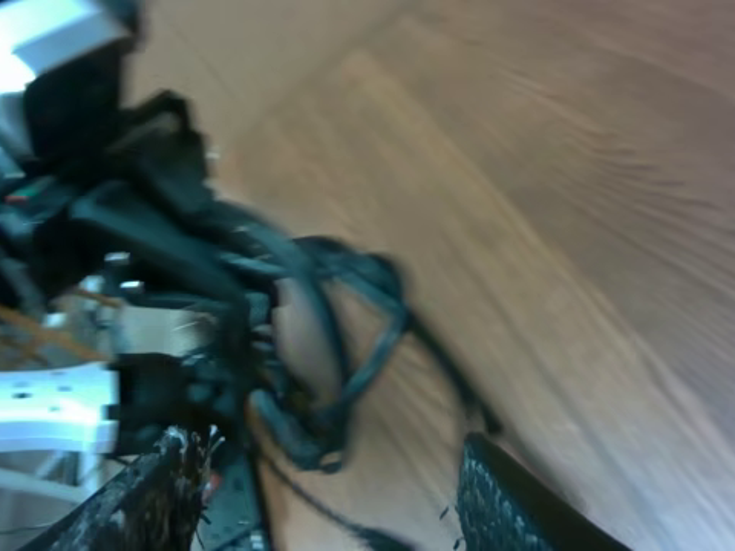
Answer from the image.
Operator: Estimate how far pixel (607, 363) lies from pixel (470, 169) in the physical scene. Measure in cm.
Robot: 27.3
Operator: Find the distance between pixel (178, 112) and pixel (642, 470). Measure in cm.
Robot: 38.2
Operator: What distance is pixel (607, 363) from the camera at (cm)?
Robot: 41.3
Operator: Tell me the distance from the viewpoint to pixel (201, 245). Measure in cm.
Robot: 19.1
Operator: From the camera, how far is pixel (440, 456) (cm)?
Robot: 43.5
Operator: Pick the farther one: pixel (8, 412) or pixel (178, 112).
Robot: pixel (8, 412)
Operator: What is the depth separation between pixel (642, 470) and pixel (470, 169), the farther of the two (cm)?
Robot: 22.4
